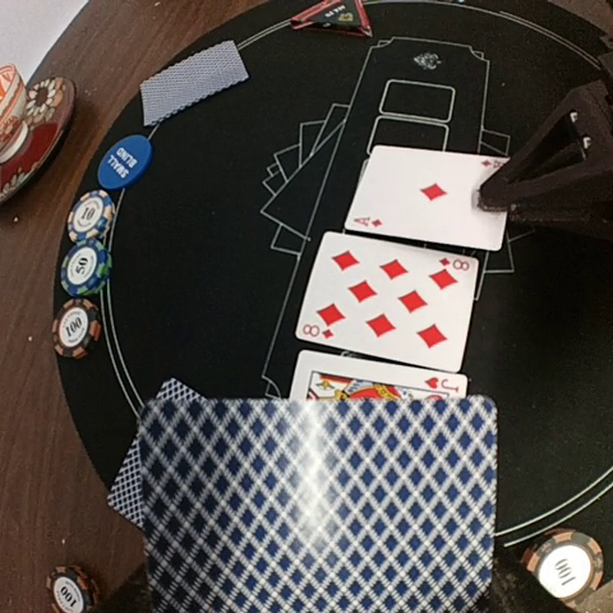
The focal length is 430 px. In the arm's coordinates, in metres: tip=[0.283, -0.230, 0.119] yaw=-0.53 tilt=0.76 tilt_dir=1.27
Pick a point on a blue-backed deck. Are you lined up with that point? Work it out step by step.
Blue-backed deck: at (323, 505)
Going straight down, the gripper lands at: (332, 542)
Error right in the picture ~ 0.006 m (measured parallel to the ground, though from here the point appears left of the landing spot)
Error up in the picture ~ 0.014 m
Picture right, in the arm's axes = (cos(yaw), sin(yaw)) = (cos(-0.53), sin(-0.53)) = (0.863, -0.506)
Picture up, in the arm's axes = (-sin(yaw), cos(yaw)) = (0.506, 0.863)
Move = error right * picture right + error up * picture up = 0.006 * (0.863, -0.506) + 0.014 * (0.506, 0.863) = (0.012, 0.009) m
New position = tip + move = (0.283, -0.230) + (0.012, 0.009) = (0.295, -0.221) m
Distance to move = sqrt(0.012**2 + 0.009**2) = 0.015 m
Lined up (within 0.02 m)? 0.015 < 0.02, so yes
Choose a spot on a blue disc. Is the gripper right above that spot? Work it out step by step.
Blue disc: at (123, 162)
Going straight down, the gripper lands at: (332, 542)
Error right in the picture ~ -0.179 m
Error up in the picture ~ 0.216 m
Picture right, in the arm's axes = (cos(yaw), sin(yaw)) = (cos(-0.53), sin(-0.53)) = (0.863, -0.506)
Picture up, in the arm's axes = (-sin(yaw), cos(yaw)) = (0.506, 0.863)
Move = error right * picture right + error up * picture up = -0.179 * (0.863, -0.506) + 0.216 * (0.506, 0.863) = (-0.045, 0.277) m
New position = tip + move = (0.283, -0.230) + (-0.045, 0.277) = (0.238, 0.047) m
Distance to move = sqrt((-0.045)**2 + 0.277**2) = 0.281 m
Lined up (within 0.02 m)? 0.281 >= 0.02, so no
